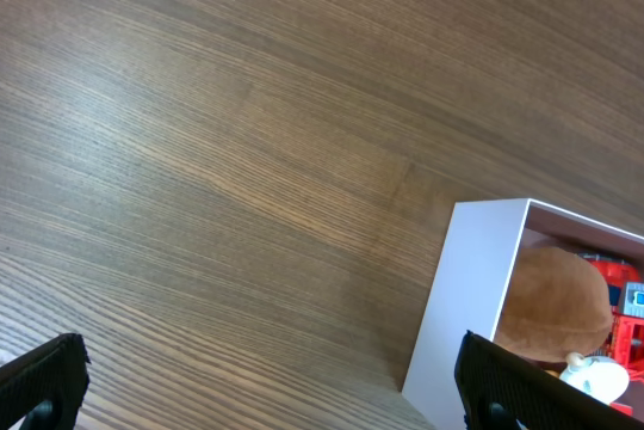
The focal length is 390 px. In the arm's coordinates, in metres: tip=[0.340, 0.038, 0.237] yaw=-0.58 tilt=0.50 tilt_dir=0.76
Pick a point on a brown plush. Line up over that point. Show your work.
Brown plush: at (561, 299)
Where the gripper would land: (237, 261)
Error right in the image ≈ 0.247 m
Error up in the image ≈ -0.023 m
Image right, in the arm's axes = (cos(yaw), sin(yaw)) = (cos(-0.58), sin(-0.58)) = (0.836, -0.548)
Image up, in the arm's axes = (-sin(yaw), cos(yaw)) = (0.548, 0.836)
Move = error right * image right + error up * image up = 0.247 * (0.836, -0.548) + (-0.023) * (0.548, 0.836) = (0.194, -0.155) m
Goal = tip + move = (0.340, 0.038) + (0.194, -0.155) = (0.534, -0.117) m
Distance to move = sqrt(0.194^2 + (-0.155)^2) = 0.248 m
Lined up already (within 0.02 m)? 0.248 >= 0.02, so no
